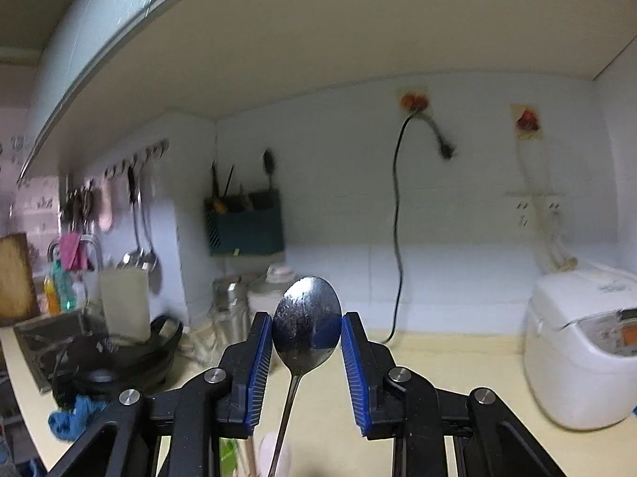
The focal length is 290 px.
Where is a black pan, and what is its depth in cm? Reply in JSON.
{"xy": [130, 360], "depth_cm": 47.6}
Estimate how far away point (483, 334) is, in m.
0.571
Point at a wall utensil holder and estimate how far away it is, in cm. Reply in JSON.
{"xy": [245, 228], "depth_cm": 73.9}
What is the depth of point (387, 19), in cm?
36.0
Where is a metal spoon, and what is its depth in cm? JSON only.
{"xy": [307, 327], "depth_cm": 11.2}
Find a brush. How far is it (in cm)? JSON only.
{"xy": [228, 458], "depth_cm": 20.3}
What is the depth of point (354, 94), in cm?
63.8
